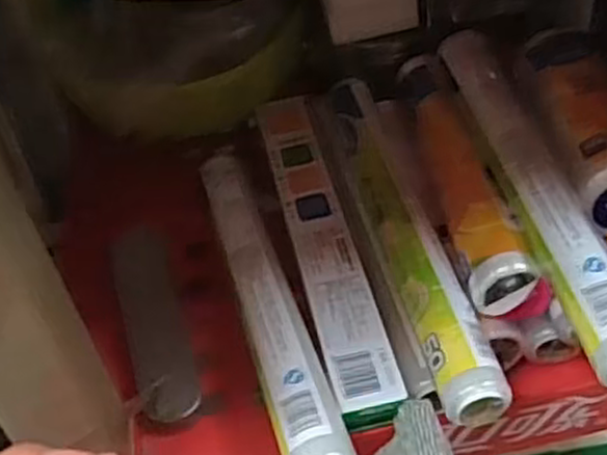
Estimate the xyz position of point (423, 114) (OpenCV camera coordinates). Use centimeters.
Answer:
(8.8, -8.3, 58.9)

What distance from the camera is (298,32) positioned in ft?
2.182

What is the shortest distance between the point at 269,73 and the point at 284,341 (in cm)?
25.8

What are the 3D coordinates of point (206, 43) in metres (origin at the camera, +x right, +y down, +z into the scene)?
(-0.071, -0.136, 0.589)

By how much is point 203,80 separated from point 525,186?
24.6 centimetres

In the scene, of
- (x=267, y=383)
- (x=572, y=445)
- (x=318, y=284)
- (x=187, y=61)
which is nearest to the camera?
(x=267, y=383)

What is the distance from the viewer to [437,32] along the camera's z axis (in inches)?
24.46

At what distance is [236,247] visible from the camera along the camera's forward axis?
0.544 metres

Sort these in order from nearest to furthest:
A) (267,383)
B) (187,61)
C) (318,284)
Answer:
1. (267,383)
2. (318,284)
3. (187,61)

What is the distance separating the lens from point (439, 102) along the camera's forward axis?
0.579 meters

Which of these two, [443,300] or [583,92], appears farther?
[583,92]

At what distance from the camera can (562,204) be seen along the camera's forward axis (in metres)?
0.455

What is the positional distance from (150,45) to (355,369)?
0.290 meters

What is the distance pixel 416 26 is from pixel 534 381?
29.4 centimetres

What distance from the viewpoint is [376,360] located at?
478 mm

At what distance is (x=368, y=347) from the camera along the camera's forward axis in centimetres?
48.4

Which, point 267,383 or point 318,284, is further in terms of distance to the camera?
point 318,284

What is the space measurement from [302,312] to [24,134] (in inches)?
14.52

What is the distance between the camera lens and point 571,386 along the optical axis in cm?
48.6

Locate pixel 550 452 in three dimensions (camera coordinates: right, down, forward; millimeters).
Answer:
(229, 209, 739)

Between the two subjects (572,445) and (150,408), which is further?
(572,445)

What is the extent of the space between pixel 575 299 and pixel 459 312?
0.223 feet

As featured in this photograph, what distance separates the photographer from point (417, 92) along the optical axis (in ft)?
2.048
